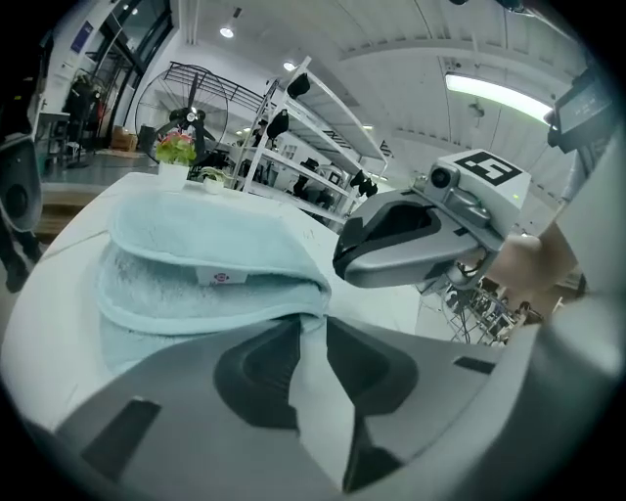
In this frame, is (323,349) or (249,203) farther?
(249,203)

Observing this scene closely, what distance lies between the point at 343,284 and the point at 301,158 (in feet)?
20.363

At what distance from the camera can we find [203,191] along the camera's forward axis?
36.3 cm

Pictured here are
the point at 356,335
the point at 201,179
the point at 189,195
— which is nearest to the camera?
the point at 356,335

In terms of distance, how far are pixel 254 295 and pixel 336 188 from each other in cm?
190.8

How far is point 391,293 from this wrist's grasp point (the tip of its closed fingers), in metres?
0.278

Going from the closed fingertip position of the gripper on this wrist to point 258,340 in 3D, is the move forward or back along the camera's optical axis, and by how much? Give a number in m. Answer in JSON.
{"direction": "back", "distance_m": 0.046}

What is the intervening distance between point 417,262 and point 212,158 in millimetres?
2798

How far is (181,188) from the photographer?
280mm

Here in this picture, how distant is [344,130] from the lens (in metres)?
1.767

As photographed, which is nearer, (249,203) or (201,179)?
(249,203)

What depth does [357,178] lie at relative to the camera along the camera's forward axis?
1878 mm

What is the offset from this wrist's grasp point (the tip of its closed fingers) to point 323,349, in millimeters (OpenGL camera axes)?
(3, -46, -17)

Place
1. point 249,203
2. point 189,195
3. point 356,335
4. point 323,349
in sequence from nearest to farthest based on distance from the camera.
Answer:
1. point 356,335
2. point 323,349
3. point 189,195
4. point 249,203

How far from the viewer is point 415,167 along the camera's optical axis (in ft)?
11.686

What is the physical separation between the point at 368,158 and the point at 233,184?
7.648 feet

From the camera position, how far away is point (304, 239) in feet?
1.242

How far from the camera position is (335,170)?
185.6 cm

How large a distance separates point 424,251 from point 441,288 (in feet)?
0.339

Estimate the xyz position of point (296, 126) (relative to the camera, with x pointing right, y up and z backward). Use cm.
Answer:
(-16.3, 128.7, -131.2)

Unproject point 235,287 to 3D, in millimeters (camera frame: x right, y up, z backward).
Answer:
(-81, -42, -143)

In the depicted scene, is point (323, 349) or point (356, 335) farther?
point (323, 349)

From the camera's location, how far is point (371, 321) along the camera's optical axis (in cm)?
19.4

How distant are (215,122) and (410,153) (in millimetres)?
6595

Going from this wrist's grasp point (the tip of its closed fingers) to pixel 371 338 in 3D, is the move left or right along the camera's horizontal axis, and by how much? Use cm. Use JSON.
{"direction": "right", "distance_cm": 2.1}

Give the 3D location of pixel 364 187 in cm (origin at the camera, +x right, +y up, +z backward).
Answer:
(79.4, 91.7, -209.2)

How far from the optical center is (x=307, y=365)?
4.19 inches
